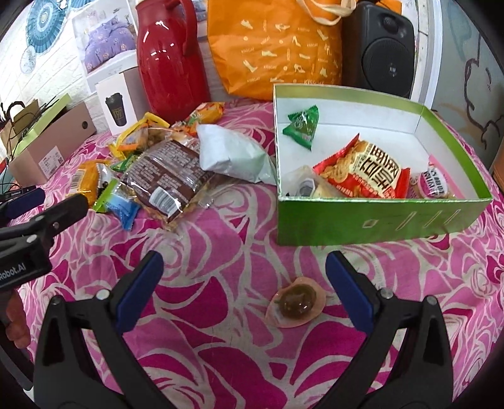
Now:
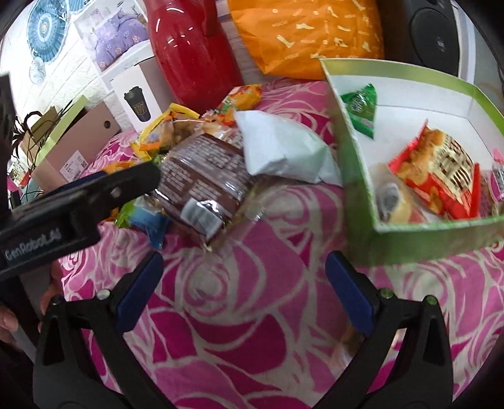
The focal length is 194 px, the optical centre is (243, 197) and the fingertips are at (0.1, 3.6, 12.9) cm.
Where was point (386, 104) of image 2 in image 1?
[329, 123]
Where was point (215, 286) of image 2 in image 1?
[172, 257]
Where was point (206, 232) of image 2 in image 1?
[167, 212]
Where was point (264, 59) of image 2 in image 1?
[229, 81]
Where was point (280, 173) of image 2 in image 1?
[226, 172]
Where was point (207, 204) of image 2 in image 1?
[169, 191]
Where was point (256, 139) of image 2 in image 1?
[209, 145]
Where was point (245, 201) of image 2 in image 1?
[199, 192]
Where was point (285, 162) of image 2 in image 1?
[229, 163]
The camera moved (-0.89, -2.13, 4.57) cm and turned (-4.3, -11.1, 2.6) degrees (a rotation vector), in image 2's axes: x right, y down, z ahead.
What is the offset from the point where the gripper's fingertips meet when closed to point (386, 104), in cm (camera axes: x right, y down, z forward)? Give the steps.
In image 1: (329, 123)
Lens distortion: too large to triangulate
Depth ≈ 18.3 cm
Right of the camera ≈ 19.1 cm
Down from the camera ≈ -12.4 cm
From the fingertips = (right, down, depth) - fingertips = (19.1, -12.4, 18.3) - (0.1, 3.6, 12.9) = (19.0, -16.0, 5.4) cm
Between the fingers? no
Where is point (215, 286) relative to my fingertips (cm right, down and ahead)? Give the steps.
In image 1: (172, 257)
Lens distortion: small
With the camera's turn undone = (172, 257) rotated by (4.3, 11.1, -2.6) degrees = (215, 241)
Disparity in y = 241 - 286 = -45 px
Pixels from centre = 241 - 197 = 44 px
Depth = (focal length × move down - pixels from centre × move ahead) / disparity = (194 × (-2.13) - 44 × 4.57) / (-45) = (-413.22 - 201.08) / (-45) = -614.3 / (-45) = 13.7 cm
Right of the camera ≈ -2.1 cm
Down from the camera ≈ 6.7 cm
From the fingertips = (right, down, depth) - fingertips = (-2.1, 6.7, 13.7) - (0.1, 3.6, 12.9) = (-2.2, 3.1, 0.8) cm
Between the fingers? no
